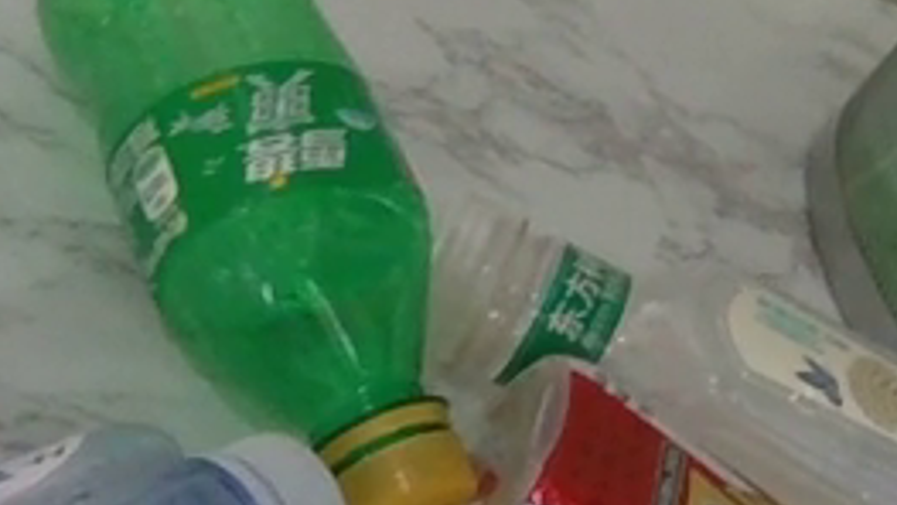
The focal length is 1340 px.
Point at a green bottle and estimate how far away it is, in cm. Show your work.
Pixel: (267, 199)
Edge pixels: (137, 247), (389, 141)
Apparent span = √((389 − 137)² + (247 − 141)²) = 273 px
Physical span ≈ 5.5 cm
Depth = focal length × physical span ÷ apparent span = 1340 × 5.5 ÷ 273 = 27.0 cm
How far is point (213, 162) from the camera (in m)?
0.26
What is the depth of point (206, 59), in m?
0.27
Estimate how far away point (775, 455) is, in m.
0.32
